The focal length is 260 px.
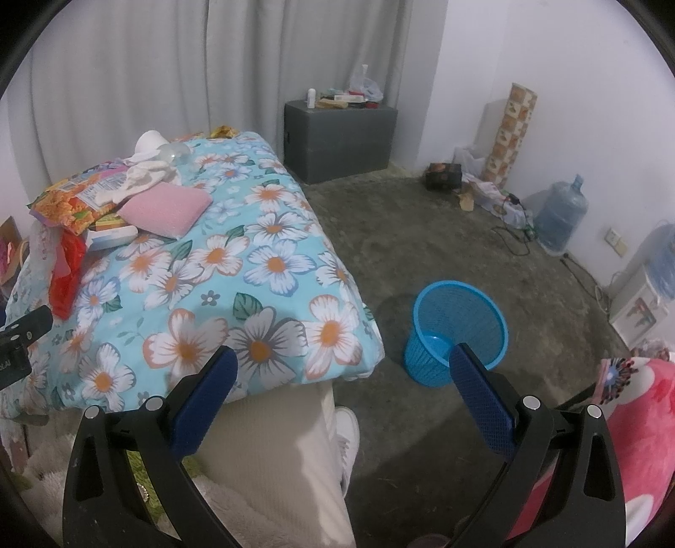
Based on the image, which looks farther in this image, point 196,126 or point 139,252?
point 196,126

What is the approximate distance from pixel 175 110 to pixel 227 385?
4.006 feet

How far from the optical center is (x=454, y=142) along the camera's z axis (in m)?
1.376

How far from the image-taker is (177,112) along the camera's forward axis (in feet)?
2.531

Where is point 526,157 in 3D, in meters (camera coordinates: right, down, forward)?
(1.056, -0.716, 1.126)

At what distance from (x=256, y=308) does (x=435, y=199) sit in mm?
1272

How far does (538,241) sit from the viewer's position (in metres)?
1.127

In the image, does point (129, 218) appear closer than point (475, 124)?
Yes

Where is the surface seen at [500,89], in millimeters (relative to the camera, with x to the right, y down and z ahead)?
(988, -1212, 1101)

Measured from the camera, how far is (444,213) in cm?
117.3

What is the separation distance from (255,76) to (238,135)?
0.730m

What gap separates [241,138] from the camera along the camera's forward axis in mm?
453

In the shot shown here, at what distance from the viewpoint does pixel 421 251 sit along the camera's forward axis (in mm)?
972

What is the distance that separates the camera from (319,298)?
0.206 meters

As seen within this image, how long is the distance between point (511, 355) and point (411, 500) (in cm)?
53.4

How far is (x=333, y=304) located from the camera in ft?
0.679

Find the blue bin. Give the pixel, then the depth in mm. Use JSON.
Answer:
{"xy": [458, 333], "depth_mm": 664}

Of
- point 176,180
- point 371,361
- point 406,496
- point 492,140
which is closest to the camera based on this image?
point 371,361
